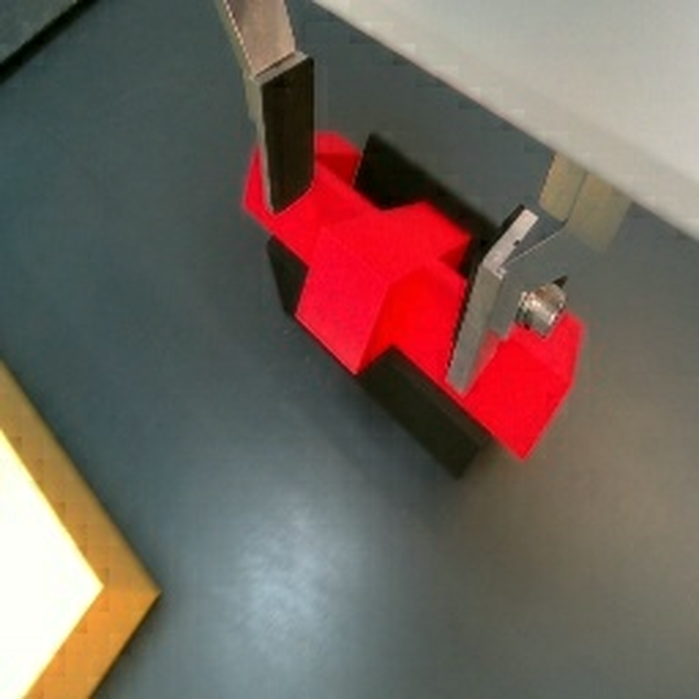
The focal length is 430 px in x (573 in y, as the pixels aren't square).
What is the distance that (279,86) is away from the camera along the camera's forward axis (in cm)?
14.5

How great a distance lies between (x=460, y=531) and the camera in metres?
0.21

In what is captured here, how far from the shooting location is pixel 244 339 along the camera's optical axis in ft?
0.81

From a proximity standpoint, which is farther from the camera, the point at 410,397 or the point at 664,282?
the point at 664,282

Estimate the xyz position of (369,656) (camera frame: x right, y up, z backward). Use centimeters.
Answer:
(1.3, -10.3, -19.2)

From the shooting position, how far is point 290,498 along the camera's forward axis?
216 mm

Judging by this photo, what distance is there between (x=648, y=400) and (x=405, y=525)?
13.9 cm

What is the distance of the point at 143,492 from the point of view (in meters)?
0.22

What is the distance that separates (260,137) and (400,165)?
0.350ft

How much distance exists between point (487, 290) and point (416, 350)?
0.234 ft

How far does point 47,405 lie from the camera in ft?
0.78

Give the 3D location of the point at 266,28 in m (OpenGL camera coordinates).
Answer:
(-0.024, 0.079, -0.138)

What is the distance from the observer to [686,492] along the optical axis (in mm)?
208

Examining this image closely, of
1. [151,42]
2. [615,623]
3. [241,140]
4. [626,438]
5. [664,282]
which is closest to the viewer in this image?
[615,623]

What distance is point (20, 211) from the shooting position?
285mm

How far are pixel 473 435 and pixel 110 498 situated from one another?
0.599 feet

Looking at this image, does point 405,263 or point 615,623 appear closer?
point 405,263

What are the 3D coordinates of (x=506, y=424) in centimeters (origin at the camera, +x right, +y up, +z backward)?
(6.5, -2.1, -16.7)

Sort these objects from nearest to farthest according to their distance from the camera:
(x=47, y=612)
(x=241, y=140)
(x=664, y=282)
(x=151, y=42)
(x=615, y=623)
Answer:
1. (x=47, y=612)
2. (x=615, y=623)
3. (x=664, y=282)
4. (x=241, y=140)
5. (x=151, y=42)

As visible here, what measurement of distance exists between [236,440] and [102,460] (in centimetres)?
7.2

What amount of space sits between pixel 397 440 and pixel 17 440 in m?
0.17

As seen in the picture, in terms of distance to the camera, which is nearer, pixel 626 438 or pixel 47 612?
pixel 47 612

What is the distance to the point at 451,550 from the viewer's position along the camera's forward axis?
205mm
